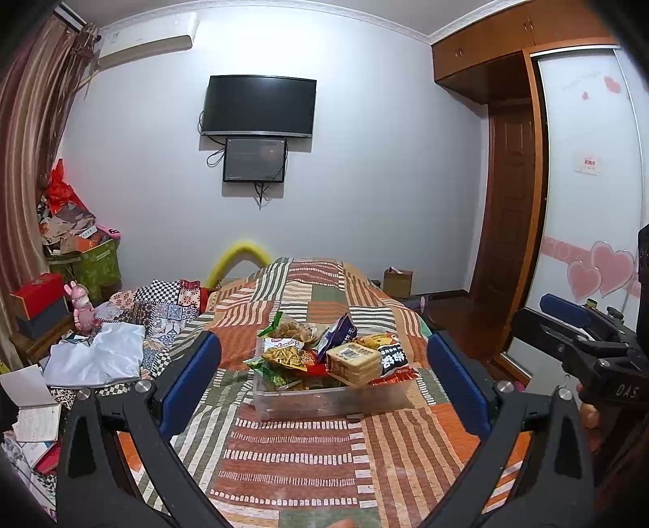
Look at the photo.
Q: The beige cracker pack at 352,364 is how far from the patchwork bedspread at 300,459 (inches)?
A: 6.1
Q: Work out how far the yellow chips bag at 284,358 is from the camera's viewpoint. [inches]
A: 13.1
Q: Which sits closer to the camera, the wooden door at 510,203 or the dark blue bag at 338,333, in this frame?
A: dark blue bag
Q: Looking at this photo, what's the depth of the TV at 259,106 (inches)?
A: 52.2
Q: How far from the TV at 259,106 is the dark blue bag at 338,333 (inches)?
A: 59.5
